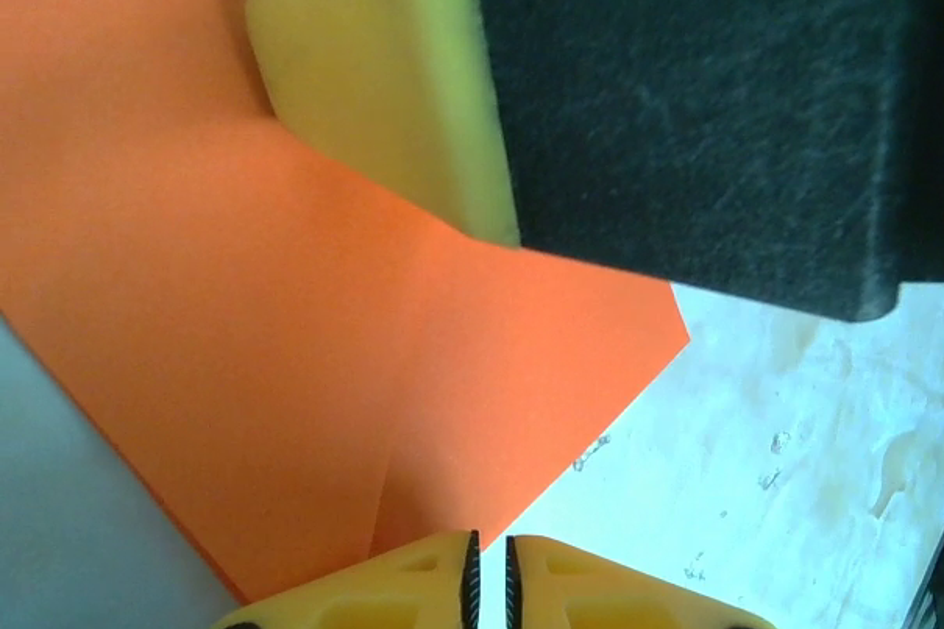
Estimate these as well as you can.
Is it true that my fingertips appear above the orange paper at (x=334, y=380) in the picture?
no

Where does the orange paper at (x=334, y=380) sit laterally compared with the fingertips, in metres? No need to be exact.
0.02 m to the left

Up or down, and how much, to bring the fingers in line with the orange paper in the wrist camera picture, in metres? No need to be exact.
0.03 m up

